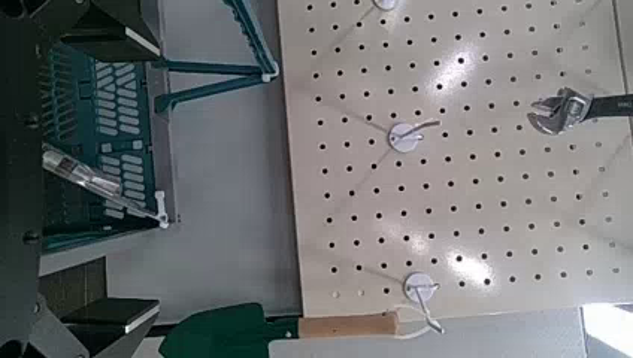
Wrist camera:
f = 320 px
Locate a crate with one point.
(91, 142)

